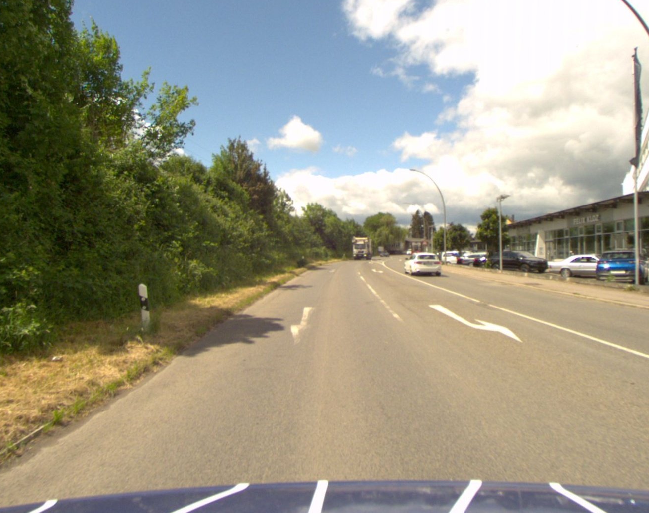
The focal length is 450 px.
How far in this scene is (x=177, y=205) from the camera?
734 inches

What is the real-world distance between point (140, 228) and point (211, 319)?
13.7 feet

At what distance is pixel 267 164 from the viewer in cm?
3740

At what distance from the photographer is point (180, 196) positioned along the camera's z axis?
19607 mm

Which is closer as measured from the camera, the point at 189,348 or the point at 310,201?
the point at 189,348

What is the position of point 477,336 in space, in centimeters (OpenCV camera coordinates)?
(295, 153, 877)

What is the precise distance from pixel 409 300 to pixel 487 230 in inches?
931

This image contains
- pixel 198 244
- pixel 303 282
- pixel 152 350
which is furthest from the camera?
pixel 303 282

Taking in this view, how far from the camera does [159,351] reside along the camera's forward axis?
7342 millimetres

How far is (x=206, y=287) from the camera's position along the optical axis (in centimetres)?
1546

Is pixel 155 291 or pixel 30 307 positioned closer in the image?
pixel 30 307

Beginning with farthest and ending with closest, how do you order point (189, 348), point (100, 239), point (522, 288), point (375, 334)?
1. point (522, 288)
2. point (100, 239)
3. point (375, 334)
4. point (189, 348)

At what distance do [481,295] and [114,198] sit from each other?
1288 cm

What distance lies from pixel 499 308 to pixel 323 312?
5.03m

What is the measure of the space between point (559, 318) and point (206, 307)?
9.03m

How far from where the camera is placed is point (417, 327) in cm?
983

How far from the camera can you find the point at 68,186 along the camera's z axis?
11391 millimetres

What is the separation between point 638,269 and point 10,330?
20.4 meters

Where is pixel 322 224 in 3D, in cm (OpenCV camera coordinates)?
(-40, -516, 7199)

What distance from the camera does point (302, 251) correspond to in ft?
144

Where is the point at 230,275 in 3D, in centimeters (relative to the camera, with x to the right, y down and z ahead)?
(-400, 82, 1898)

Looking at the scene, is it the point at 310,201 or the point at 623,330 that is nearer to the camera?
the point at 623,330

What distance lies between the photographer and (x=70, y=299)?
8.42m
